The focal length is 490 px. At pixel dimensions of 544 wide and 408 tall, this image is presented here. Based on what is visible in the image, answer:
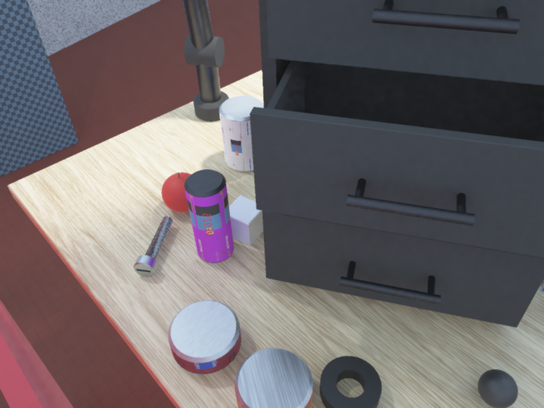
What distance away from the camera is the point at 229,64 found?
2.690 metres

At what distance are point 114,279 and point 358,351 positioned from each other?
0.342m

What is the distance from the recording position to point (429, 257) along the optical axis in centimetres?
54.5

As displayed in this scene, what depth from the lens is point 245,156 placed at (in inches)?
32.18

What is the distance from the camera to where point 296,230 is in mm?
573

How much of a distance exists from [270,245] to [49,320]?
1166 mm

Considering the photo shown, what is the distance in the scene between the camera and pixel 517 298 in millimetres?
552

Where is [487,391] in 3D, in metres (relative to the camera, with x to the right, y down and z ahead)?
(0.228, 0.198, 0.517)

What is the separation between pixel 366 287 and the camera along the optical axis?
55.4cm

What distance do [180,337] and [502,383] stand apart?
35.3 cm

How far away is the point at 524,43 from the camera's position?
0.415 metres

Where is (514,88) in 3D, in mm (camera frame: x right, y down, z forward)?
(284, -135, 574)

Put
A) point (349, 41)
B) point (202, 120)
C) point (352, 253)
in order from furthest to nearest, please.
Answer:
point (202, 120) > point (352, 253) > point (349, 41)

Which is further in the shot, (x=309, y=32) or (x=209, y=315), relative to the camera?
(x=209, y=315)

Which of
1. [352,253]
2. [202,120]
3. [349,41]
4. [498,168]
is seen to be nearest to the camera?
[498,168]

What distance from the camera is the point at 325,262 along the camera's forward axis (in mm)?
597

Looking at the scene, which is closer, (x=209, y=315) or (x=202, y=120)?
(x=209, y=315)

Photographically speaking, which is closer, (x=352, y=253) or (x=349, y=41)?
(x=349, y=41)

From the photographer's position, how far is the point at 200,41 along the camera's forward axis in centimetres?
85.7

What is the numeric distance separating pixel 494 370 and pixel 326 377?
7.15 inches

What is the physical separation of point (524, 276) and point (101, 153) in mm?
711

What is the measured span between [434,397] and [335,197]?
255mm

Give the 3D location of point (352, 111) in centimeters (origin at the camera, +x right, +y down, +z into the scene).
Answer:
(10.7, -12.3, 65.1)
